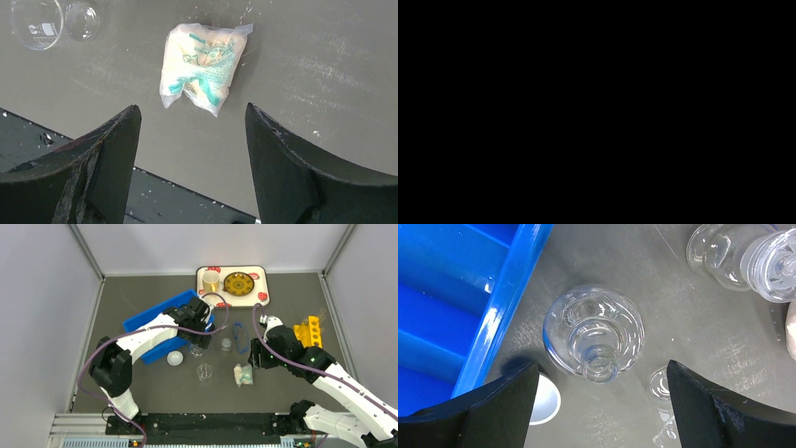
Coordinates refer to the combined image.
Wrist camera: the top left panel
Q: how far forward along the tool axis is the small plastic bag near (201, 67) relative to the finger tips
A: 96 millimeters
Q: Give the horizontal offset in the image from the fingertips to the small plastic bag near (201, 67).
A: right by 6 millimeters
